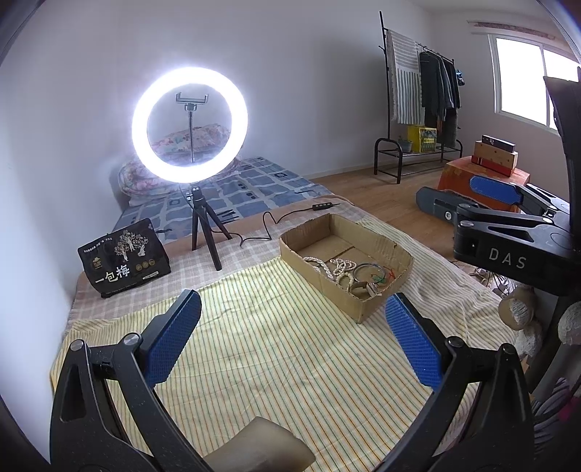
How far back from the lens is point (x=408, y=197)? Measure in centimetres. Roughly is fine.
Its depth is about 157 centimetres.
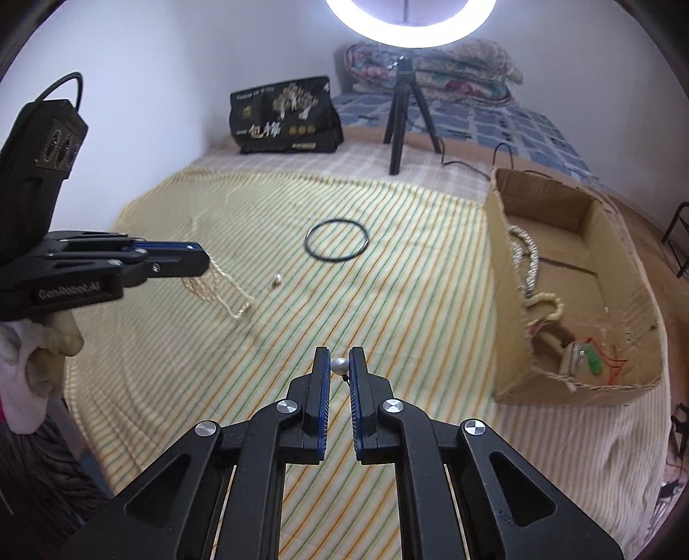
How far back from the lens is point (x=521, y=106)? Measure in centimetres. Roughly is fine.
Its depth is about 95 centimetres.
